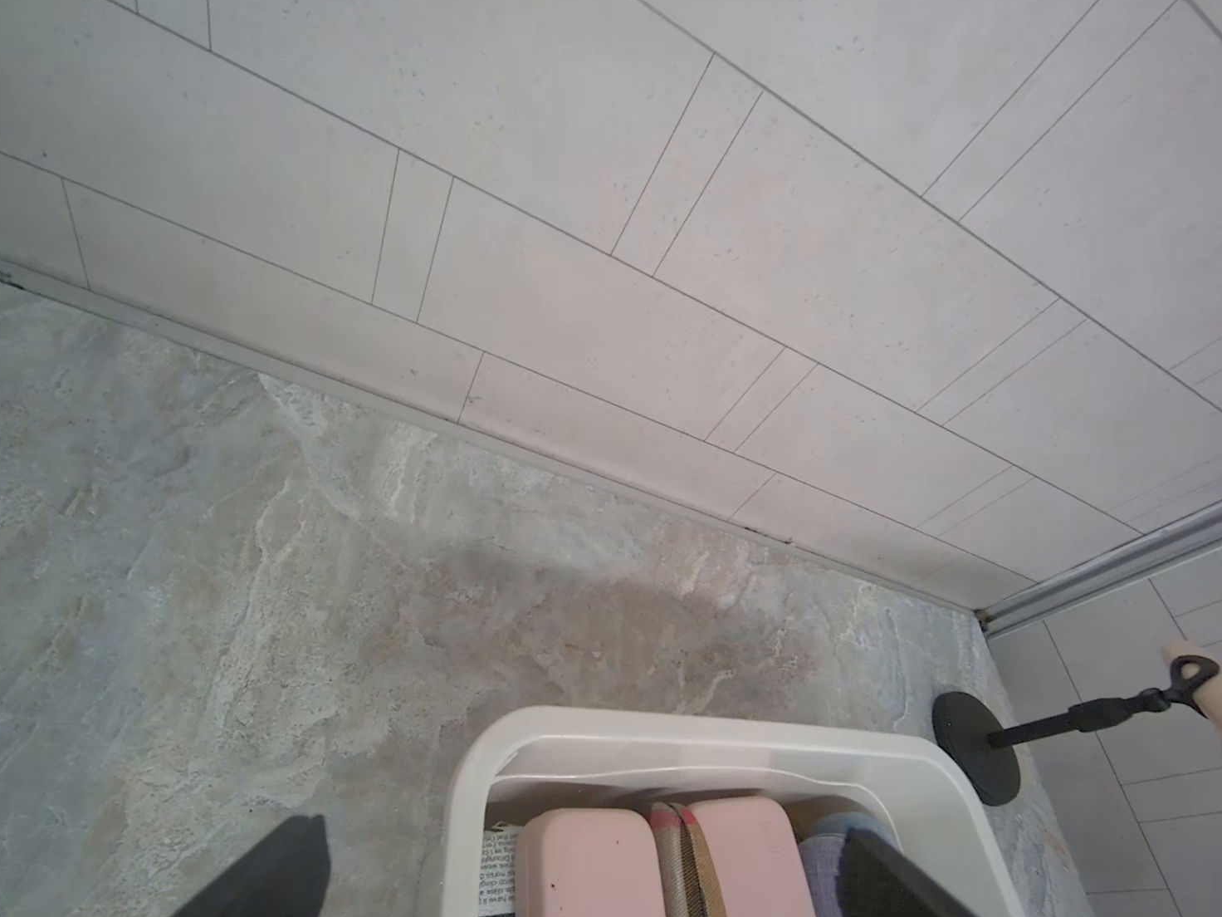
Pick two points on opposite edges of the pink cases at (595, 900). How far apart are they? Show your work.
Actual size ≈ 6.8 cm
Endpoints: (515, 900), (662, 900)
Size in the image = 662 - 515 = 147 px
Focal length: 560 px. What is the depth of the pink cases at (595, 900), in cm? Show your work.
Distance from the camera = focal length · actual size / size in the image = 560 · 6.8 / 147 = 25.9 cm
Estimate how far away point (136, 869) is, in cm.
28.4
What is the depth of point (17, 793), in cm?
27.9
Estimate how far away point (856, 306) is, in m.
0.45
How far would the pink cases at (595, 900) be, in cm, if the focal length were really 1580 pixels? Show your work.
Distance from the camera = focal length · actual size / size in the image = 1580 · 6.8 / 147 = 73.1 cm
